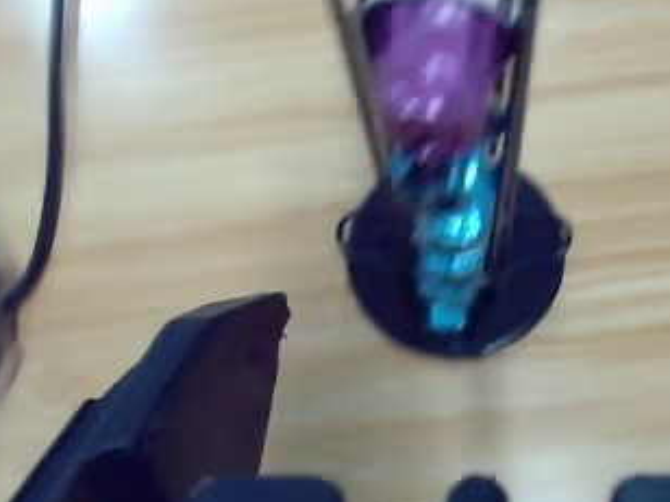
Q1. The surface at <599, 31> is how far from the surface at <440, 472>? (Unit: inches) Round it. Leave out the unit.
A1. 10

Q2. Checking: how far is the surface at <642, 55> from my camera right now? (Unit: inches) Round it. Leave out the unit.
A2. 14

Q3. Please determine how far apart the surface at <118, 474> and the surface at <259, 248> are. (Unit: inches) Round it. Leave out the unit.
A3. 11

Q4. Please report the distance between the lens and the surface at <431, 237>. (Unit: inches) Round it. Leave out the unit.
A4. 8

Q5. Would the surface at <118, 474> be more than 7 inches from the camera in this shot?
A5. no

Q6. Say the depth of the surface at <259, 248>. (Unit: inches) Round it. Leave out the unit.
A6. 14

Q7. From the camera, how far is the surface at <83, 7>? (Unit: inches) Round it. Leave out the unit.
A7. 17

